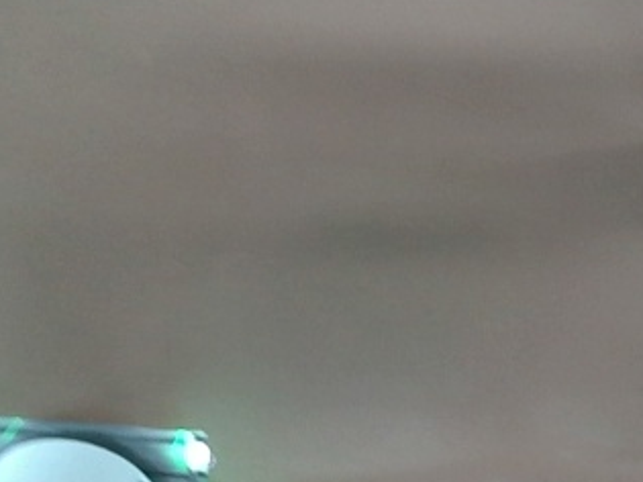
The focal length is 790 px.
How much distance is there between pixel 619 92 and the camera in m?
0.486

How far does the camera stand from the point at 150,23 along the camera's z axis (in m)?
0.491

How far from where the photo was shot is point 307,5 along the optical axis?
479 mm

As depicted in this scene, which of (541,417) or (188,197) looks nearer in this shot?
(188,197)

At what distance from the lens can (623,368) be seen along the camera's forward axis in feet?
1.908

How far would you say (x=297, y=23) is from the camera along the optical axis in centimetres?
48.4

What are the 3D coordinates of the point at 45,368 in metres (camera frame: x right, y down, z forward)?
(-0.205, 0.096, 0.619)

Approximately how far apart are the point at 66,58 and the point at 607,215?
365 millimetres

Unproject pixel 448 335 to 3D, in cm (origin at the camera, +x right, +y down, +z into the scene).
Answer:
(9.4, 7.0, 58.0)

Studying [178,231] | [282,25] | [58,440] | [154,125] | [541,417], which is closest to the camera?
[282,25]

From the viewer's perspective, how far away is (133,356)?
608 mm

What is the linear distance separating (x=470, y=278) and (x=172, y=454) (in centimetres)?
28.3

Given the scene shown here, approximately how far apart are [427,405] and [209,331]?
176 millimetres

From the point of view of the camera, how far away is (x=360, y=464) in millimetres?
643

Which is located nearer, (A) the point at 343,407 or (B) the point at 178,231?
(B) the point at 178,231

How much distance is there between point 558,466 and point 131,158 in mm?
409

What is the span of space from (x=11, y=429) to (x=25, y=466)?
0.105 ft

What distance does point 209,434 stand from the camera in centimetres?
63.9

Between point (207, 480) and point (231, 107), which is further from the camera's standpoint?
point (207, 480)

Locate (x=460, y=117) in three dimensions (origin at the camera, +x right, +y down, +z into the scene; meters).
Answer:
(0.090, -0.079, 0.502)

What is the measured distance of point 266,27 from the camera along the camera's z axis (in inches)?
19.15

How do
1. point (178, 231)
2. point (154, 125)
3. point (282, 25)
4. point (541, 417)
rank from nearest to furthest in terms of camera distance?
point (282, 25) → point (154, 125) → point (178, 231) → point (541, 417)

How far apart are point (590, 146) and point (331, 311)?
216 millimetres
